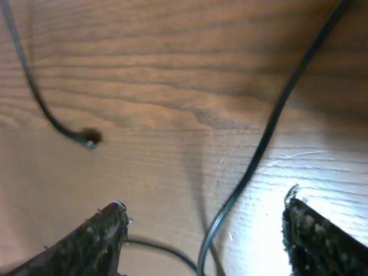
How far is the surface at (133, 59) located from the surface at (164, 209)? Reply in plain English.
Roughly 11.9 cm in a straight line.

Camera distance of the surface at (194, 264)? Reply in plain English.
About 18.9 cm from the camera.

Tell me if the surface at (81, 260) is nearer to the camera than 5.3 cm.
no

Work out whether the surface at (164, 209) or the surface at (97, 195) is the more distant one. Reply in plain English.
The surface at (97, 195) is more distant.

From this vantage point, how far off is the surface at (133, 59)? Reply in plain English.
19.2 cm, roughly.

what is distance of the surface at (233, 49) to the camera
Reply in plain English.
14.7 cm from the camera.

